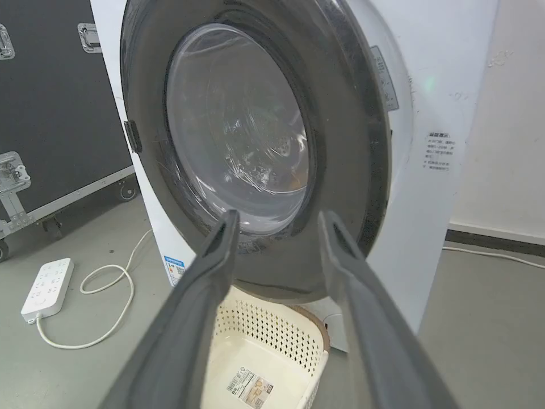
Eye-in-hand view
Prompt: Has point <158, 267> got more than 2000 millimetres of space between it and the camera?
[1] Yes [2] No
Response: [2] No

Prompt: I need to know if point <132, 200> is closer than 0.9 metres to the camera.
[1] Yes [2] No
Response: [2] No

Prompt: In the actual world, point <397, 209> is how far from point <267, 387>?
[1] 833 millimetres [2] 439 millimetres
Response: [2] 439 millimetres

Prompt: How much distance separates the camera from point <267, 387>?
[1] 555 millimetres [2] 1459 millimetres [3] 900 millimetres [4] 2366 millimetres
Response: [1] 555 millimetres

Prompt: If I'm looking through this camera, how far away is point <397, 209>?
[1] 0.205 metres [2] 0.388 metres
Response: [2] 0.388 metres

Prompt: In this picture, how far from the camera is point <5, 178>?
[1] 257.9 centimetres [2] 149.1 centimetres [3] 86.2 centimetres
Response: [3] 86.2 centimetres

